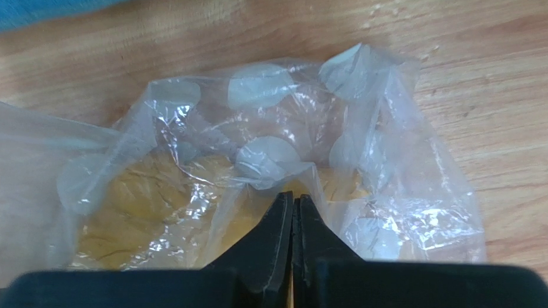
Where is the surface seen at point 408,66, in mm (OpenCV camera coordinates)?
(56, -36, 155)

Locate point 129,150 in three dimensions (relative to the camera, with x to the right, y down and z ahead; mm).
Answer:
(-66, -2, 178)

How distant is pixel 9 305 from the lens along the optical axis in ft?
0.11

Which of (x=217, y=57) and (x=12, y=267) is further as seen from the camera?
(x=12, y=267)

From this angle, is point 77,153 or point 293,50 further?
point 77,153

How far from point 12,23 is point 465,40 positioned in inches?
6.23

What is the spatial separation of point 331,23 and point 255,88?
41 millimetres

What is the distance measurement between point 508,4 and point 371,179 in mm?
87

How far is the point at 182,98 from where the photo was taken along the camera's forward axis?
16.9cm

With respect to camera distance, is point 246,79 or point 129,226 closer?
point 246,79

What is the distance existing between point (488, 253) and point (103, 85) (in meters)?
0.19

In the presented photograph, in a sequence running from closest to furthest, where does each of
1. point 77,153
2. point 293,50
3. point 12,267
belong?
point 293,50 < point 77,153 < point 12,267

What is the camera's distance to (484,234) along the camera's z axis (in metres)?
0.16

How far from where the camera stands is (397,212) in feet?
0.55

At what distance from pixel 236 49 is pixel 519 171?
0.13 metres

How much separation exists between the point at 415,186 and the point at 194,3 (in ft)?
0.41

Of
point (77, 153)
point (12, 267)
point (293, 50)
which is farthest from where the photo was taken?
point (12, 267)

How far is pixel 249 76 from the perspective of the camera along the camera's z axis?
161 mm

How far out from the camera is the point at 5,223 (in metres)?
0.20

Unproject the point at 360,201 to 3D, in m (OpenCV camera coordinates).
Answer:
(0.038, 0.021, 0.166)

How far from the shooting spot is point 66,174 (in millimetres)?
188

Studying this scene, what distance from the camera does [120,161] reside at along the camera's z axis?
18.0cm

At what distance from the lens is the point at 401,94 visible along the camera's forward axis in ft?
0.51
